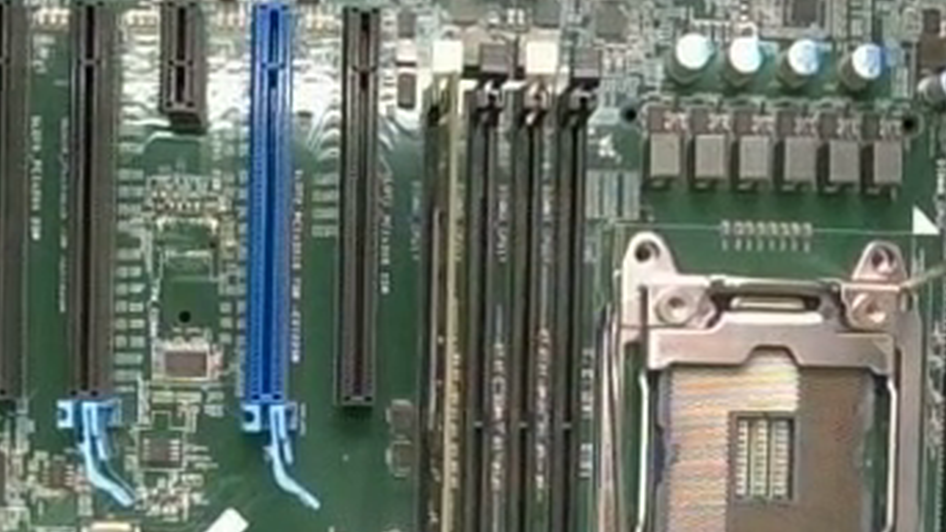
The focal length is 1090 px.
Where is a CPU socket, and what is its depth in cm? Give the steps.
Pixel: (762, 401)
Edges: (599, 454), (919, 454)
Span in pixels = 919 − 599 = 320 px
Actual span ≈ 7.6 cm
Depth = focal length × actual span / span in pixels = 1090 × 7.6 / 320 = 25.9 cm
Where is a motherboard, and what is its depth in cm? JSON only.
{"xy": [652, 439], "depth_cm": 25.2}
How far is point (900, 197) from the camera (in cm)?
25.5
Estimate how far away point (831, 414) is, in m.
0.253
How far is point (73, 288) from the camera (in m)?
0.246
